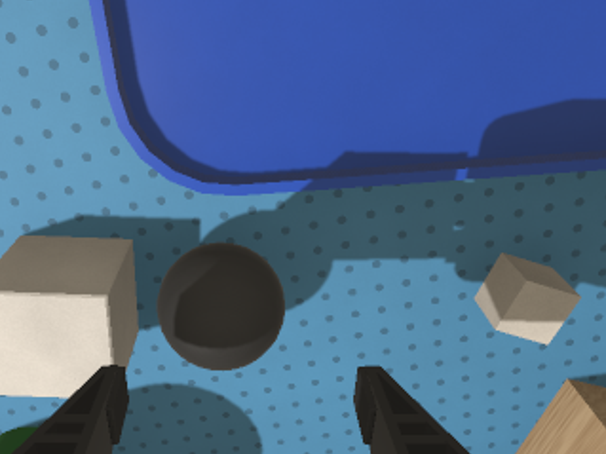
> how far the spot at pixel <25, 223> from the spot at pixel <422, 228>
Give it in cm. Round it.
about 14 centimeters
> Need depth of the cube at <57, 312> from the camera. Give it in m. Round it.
about 0.16 meters
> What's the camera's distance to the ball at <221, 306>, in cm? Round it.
about 16 centimeters
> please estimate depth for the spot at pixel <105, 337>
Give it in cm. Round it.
about 16 centimeters
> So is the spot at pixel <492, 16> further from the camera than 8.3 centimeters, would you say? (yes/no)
yes
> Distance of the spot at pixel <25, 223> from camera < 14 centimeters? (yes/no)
no
